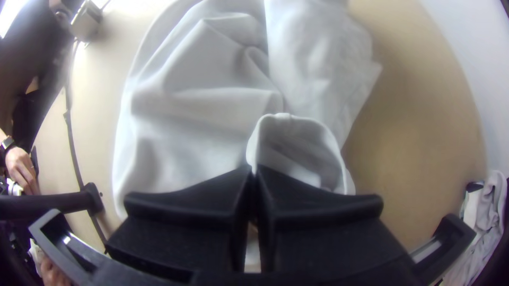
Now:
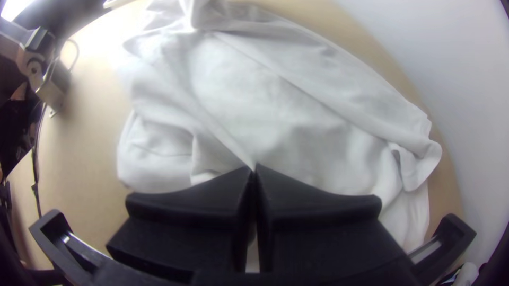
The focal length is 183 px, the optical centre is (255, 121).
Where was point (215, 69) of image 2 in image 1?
out of view
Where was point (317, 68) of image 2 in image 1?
out of view
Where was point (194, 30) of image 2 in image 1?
out of view
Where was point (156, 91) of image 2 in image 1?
out of view
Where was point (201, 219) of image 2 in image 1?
on the gripper
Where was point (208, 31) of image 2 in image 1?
out of view
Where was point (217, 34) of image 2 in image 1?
out of view
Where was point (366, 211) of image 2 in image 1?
on the gripper
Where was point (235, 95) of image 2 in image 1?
out of view
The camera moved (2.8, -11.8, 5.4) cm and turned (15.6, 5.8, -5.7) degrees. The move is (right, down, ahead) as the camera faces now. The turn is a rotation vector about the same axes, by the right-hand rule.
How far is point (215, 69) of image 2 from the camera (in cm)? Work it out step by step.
Match in image 1: out of view, so can't triangulate
Depth ~ 21.9 cm
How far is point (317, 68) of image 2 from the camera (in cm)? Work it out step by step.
Match in image 1: out of view, so can't triangulate
Depth ~ 22.3 cm
